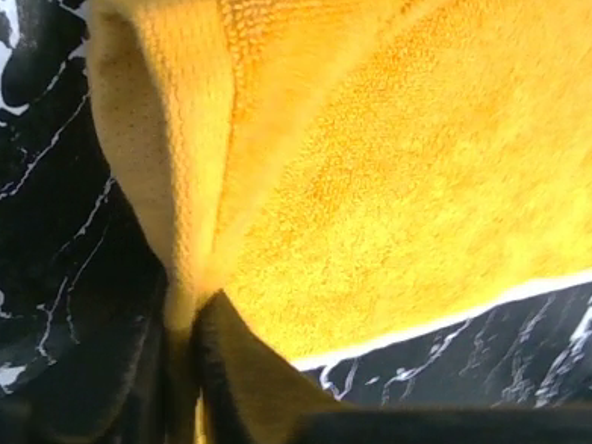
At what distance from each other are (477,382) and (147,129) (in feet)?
0.85

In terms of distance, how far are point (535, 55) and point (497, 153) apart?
30 millimetres

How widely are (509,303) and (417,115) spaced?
0.502 feet

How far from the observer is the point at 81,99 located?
0.11m

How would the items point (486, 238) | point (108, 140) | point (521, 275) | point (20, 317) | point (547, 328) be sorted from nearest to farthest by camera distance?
point (108, 140) → point (20, 317) → point (486, 238) → point (521, 275) → point (547, 328)

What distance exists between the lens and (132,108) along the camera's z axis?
0.10 meters

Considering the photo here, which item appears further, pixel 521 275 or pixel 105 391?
pixel 521 275

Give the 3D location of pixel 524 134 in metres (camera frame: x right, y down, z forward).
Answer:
(0.063, -0.025, 0.196)

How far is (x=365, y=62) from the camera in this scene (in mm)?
135

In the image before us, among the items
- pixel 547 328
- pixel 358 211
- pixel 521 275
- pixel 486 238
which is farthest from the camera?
pixel 547 328

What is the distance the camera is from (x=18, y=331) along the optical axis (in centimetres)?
13.1

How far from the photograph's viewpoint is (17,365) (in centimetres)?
13.7

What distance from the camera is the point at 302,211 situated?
0.15 m

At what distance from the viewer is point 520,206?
0.22 metres

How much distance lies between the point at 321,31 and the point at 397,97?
0.04 metres

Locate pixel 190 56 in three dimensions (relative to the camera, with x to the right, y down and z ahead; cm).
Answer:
(-1.6, -2.5, 9.6)

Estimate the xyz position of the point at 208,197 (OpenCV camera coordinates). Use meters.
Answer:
(-0.015, -0.004, 0.110)

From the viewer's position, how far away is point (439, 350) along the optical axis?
0.27 m

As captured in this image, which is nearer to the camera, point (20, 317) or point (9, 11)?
point (9, 11)

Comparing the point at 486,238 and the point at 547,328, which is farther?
the point at 547,328

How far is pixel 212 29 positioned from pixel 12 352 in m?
0.08

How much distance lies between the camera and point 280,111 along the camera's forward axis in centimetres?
12.0
